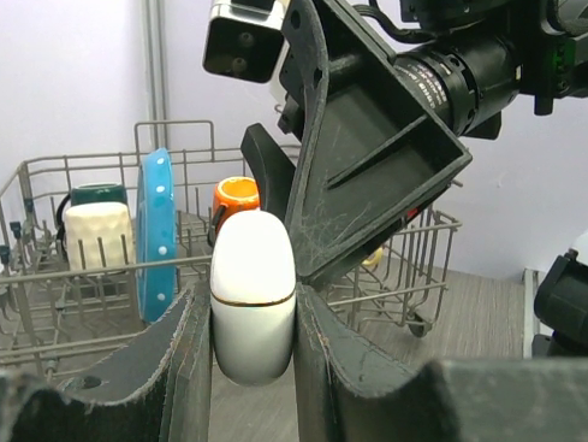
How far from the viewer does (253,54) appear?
10.39 inches

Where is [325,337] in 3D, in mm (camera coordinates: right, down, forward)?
(6, 24, 98)

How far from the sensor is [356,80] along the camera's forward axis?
0.196m

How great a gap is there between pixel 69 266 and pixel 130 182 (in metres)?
0.347

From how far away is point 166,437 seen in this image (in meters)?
0.065

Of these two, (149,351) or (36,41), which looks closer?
(149,351)

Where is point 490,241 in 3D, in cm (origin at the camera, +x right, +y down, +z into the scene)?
(31.4, 3.3, 77.6)

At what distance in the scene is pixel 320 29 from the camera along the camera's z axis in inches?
7.53

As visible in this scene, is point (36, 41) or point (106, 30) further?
point (106, 30)

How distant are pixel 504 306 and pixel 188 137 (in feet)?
2.151

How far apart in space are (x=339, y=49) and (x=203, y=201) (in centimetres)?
81.8

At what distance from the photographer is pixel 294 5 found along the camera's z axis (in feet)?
0.660

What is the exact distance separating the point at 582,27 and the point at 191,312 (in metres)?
0.261

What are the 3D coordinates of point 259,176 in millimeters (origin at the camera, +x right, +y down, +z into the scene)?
(-19, -24, 260)

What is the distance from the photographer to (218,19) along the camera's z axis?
244 millimetres

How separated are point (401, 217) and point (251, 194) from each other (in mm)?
557

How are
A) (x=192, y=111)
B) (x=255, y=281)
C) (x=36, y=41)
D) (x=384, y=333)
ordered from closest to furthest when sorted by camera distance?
1. (x=255, y=281)
2. (x=384, y=333)
3. (x=36, y=41)
4. (x=192, y=111)

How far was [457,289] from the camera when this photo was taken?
714 millimetres

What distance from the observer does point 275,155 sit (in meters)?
0.261

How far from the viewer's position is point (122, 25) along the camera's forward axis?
2.793 ft

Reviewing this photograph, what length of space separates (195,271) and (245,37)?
506 mm

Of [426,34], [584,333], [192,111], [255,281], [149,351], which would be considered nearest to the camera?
[149,351]

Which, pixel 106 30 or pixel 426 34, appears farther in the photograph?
pixel 106 30
